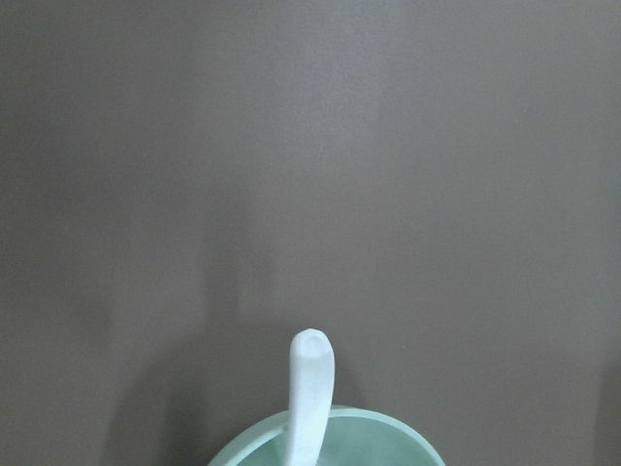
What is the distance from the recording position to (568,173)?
1.052ft

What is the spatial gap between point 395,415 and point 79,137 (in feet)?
0.711

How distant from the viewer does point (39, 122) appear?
196mm

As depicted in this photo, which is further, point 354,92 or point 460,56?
point 460,56

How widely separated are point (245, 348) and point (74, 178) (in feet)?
0.366

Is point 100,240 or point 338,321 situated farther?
point 338,321

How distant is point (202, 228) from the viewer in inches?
8.66

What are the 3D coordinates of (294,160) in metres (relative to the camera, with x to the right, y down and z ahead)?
(-0.009, -0.040, 0.241)

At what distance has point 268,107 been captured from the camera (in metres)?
0.237

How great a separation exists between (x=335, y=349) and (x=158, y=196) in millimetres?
120

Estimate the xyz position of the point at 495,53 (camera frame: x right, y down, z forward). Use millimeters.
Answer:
(123, -121, 300)

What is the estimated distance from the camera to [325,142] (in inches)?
9.78

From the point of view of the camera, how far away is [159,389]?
208 mm

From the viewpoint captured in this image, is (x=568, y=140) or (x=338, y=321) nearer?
(x=338, y=321)

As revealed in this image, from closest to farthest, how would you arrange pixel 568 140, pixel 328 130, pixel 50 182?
1. pixel 50 182
2. pixel 328 130
3. pixel 568 140

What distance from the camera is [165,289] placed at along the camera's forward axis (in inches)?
8.33

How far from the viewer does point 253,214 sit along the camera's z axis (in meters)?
0.230

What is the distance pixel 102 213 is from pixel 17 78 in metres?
0.067

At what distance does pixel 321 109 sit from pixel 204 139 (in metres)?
0.068

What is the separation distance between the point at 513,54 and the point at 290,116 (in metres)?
0.173

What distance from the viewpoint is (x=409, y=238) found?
266 mm

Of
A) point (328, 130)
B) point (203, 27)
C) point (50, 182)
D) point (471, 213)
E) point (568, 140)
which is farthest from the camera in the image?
point (568, 140)

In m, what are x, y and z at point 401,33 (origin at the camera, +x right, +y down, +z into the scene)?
(0.054, -0.122, 0.272)
